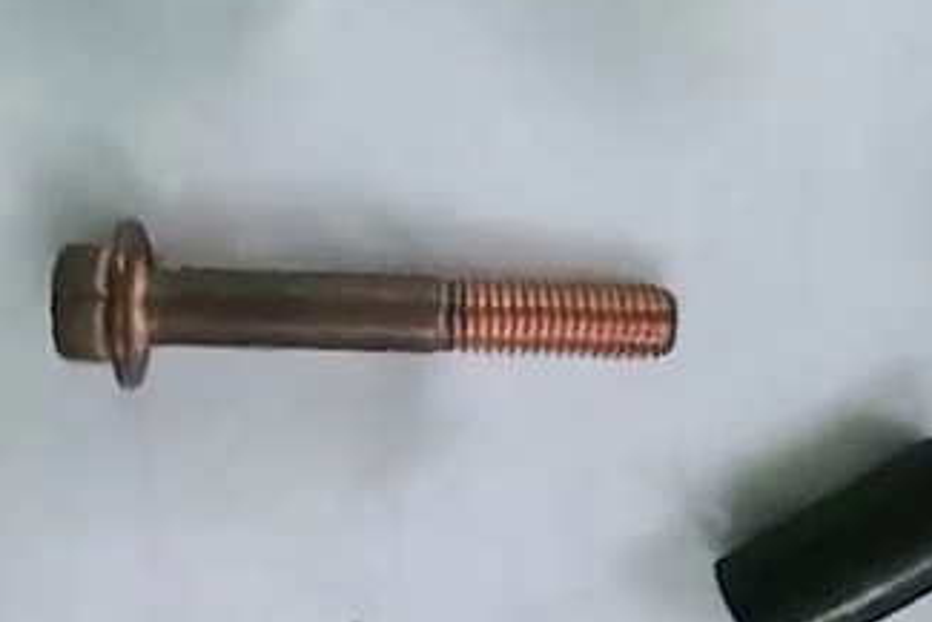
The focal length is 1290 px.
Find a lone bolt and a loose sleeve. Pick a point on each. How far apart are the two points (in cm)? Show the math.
Lone bolt: pixel (365, 316), depth ≈ 15.5 cm
Loose sleeve: pixel (858, 554), depth ≈ 16.5 cm
Offset in the image plane ≈ 6.8 cm
Depth offset = 16.5 - 15.5 = 1.0 cm
Distance = sqrt(offset in the image plane^2 + depth offset^2) = sqrt(6.8^2 + 1.0^2) = 6.9 cm
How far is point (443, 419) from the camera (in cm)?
17.4
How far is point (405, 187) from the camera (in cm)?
15.9
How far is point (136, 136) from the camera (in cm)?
15.7
